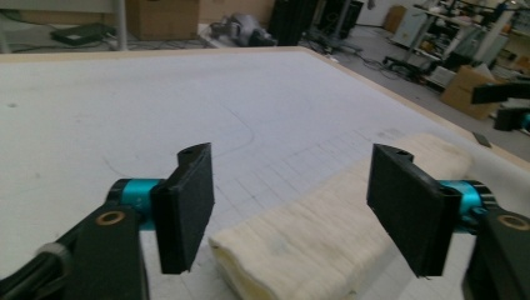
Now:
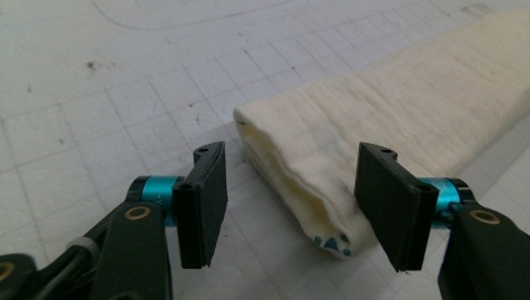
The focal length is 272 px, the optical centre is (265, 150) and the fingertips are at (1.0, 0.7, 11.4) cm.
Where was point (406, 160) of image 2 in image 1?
[336, 252]
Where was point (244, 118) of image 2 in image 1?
[216, 243]
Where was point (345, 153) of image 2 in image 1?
[291, 251]
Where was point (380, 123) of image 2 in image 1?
[314, 229]
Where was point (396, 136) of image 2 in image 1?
[328, 237]
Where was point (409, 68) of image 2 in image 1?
[332, 191]
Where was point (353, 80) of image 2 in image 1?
[293, 205]
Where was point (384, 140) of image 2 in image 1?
[318, 240]
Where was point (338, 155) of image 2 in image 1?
[285, 254]
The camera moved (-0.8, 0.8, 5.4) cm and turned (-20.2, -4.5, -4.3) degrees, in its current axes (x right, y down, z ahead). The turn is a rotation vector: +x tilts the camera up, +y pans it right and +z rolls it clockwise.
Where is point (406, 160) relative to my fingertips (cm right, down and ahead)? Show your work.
In image 1: (336, 252)
Lens distortion: small
Without the rotation = (336, 252) rotated by (20.2, 4.5, 4.3) degrees = (350, 158)
Disparity in x = 350 - 406 = -56 px
Pixels from centre = 350 - 265 = 85 px
Depth = (focal length × move right - pixels from centre × move ahead) / disparity = (272 × (-0.8) - 85 × 5.4) / (-56) = (-217.6 - 459) / (-56) = -676.6 / (-56) = 12.1 cm
Right of the camera = (x - centre x) × depth / focal length = (406 - 265) × 12.1 / 272 = 6.3 cm
Down from the camera = (y - centre y) × depth / focal length = (160 - 150) × 12.1 / 272 = 0.4 cm
From the fingertips = (right, down, depth) - fingertips = (6.3, 0.4, 12.1) - (1.0, 0.7, 11.4) = (5.3, -0.3, 0.7) cm
Between the fingers? no
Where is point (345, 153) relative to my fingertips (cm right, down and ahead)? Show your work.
In image 1: (291, 251)
Lens distortion: small
Without the rotation = (291, 251) rotated by (20.2, 4.5, 4.3) degrees = (307, 154)
Disparity in x = 307 - 345 = -38 px
Pixels from centre = 307 - 265 = 42 px
Depth = (focal length × move right - pixels from centre × move ahead) / disparity = (272 × (-0.8) - 42 × 5.4) / (-38) = (-217.6 - 226.8) / (-38) = -444.4 / (-38) = 11.7 cm
Right of the camera = (x - centre x) × depth / focal length = (345 - 265) × 11.7 / 272 = 3.4 cm
Down from the camera = (y - centre y) × depth / focal length = (153 - 150) × 11.7 / 272 = 0.1 cm
From the fingertips = (right, down, depth) - fingertips = (3.4, 0.1, 11.7) - (1.0, 0.7, 11.4) = (2.4, -0.6, 0.3) cm
Between the fingers? maybe
